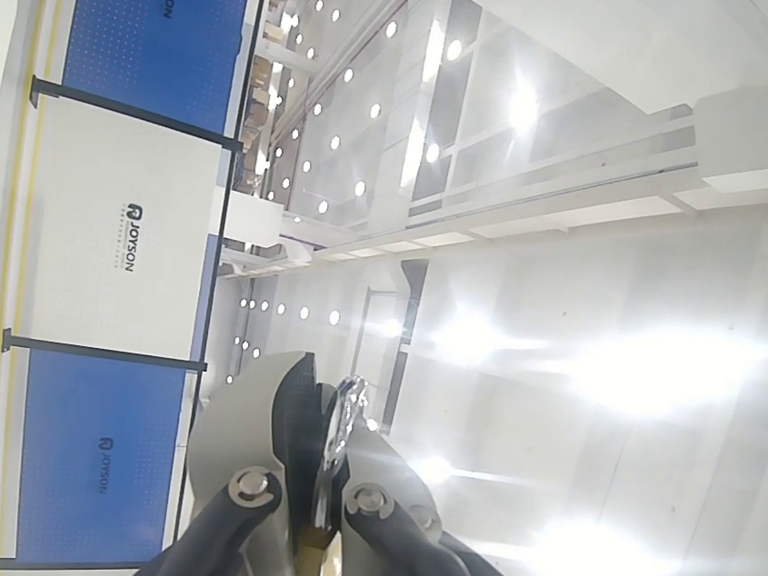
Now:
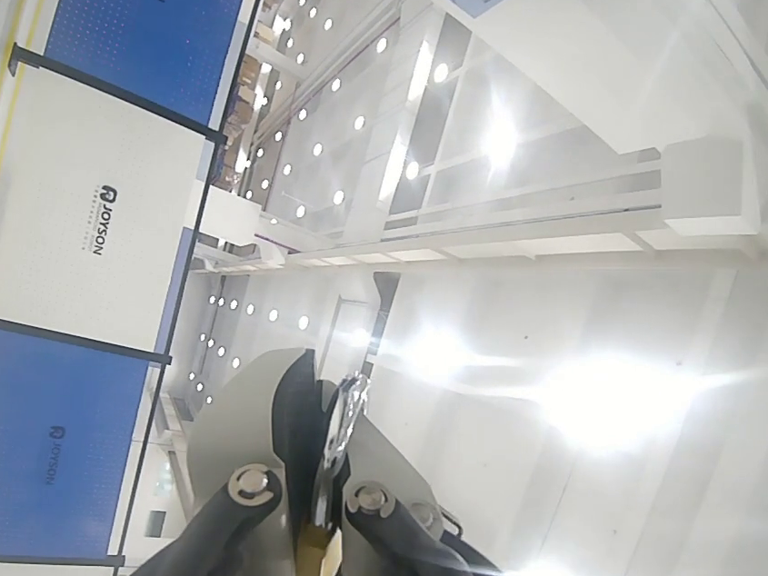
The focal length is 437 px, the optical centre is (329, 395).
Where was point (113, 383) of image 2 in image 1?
[153, 393]
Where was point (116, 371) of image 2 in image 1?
[155, 380]
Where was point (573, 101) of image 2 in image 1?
[595, 63]
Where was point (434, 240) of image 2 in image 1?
[461, 222]
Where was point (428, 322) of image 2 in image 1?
[461, 306]
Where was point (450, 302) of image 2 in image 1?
[481, 285]
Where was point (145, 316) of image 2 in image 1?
[179, 326]
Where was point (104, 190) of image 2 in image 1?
[130, 208]
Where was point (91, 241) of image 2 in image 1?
[122, 258]
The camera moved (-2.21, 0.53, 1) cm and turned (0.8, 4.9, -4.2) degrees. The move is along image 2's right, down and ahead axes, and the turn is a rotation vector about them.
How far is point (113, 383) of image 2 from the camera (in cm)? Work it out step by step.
In image 1: (153, 393)
Lens distortion: small
Corrected for the turn = (153, 393) rotated by (-0.8, -4.9, 4.2) degrees = (108, 384)
Parallax in x = 108 − 113 = -5 px, too small to triangulate
Depth by eye ≈ 278.0 cm
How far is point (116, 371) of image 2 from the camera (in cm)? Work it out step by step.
In image 1: (155, 380)
Lens distortion: small
Corrected for the turn = (155, 380) rotated by (-0.8, -4.9, 4.2) degrees = (112, 371)
Parallax in x = 112 − 116 = -4 px, too small to triangulate
Depth by eye ≈ 277.2 cm
